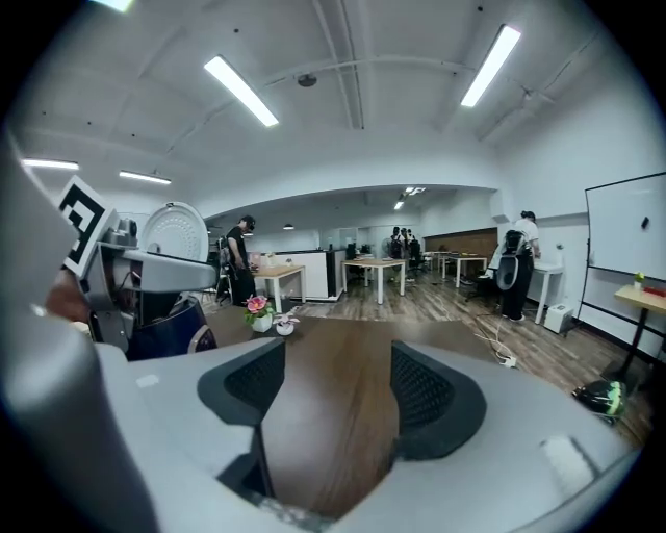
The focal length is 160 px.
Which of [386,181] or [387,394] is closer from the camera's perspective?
[387,394]

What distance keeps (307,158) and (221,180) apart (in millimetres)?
2433

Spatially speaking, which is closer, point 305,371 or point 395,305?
point 305,371

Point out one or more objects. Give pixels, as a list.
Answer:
- cooker (172, 326)

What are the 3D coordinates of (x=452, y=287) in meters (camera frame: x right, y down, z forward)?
(2.763, 0.573, 3.231)

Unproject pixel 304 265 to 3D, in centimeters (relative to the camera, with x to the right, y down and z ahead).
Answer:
(-59.7, 4.2, 294.5)

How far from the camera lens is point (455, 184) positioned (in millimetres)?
2254

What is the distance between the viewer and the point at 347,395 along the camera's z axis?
279mm

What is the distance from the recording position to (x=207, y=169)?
3276 millimetres

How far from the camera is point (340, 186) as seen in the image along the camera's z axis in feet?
8.88

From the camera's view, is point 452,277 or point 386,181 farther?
point 452,277

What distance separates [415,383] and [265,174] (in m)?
3.84

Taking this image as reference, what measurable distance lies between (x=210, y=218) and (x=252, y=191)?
1.69 m

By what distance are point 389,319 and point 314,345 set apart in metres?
1.91

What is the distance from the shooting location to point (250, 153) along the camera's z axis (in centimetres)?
294.2

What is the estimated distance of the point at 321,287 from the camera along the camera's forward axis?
294.8 cm

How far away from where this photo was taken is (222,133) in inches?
90.54

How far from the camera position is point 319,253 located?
2874mm
